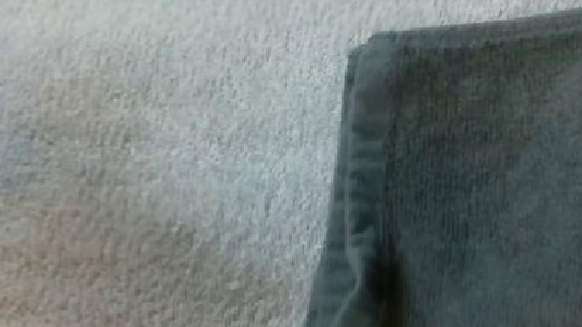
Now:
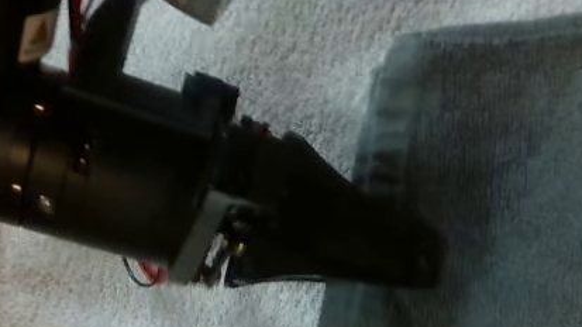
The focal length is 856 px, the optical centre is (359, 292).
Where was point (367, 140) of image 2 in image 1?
[346, 155]
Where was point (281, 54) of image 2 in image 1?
[254, 62]
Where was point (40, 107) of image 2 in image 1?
moved
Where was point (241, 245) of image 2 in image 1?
moved
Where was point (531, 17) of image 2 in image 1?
[522, 14]
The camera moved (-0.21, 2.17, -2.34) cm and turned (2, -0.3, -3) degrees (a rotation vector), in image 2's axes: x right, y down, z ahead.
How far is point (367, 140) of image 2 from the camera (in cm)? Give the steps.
Same point in image 1: (346, 155)
Lens distortion: small
With the camera's turn undone = (346, 155) rotated by (-2, 0.3, 3) degrees = (357, 185)
Disparity in y = 185 - 140 = 45 px
Pixels from centre = 185 - 292 = -107 px
Depth = (focal length × move down - pixels from centre × move ahead) / disparity = (856 × 2.17 - (-107) × (-2.34)) / 45 = (1857.52 - 250.38) / 45 = 1607.14 / 45 = 35.7 cm
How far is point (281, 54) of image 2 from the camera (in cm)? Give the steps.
Same point in image 1: (254, 62)
Lens distortion: small
With the camera's turn undone = (254, 62) rotated by (-2, 0.3, 3) degrees = (271, 89)
Disparity in y = 89 - 54 = 35 px
Pixels from centre = 89 - 292 = -203 px
Depth = (focal length × move down - pixels from centre × move ahead) / disparity = (856 × 2.17 - (-203) × (-2.34)) / 35 = (1857.52 - 475.02) / 35 = 1382.5 / 35 = 39.5 cm
